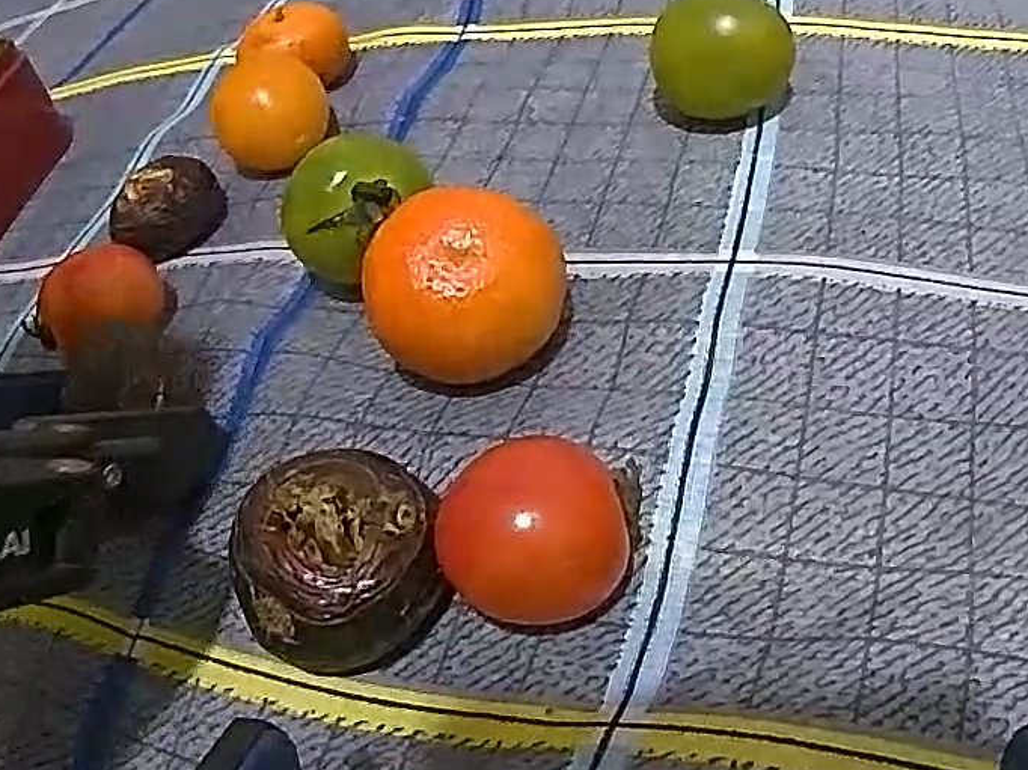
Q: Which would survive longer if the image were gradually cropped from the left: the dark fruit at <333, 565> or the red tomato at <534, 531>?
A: The red tomato
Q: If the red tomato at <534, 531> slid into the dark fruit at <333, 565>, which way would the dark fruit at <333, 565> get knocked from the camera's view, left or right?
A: Left
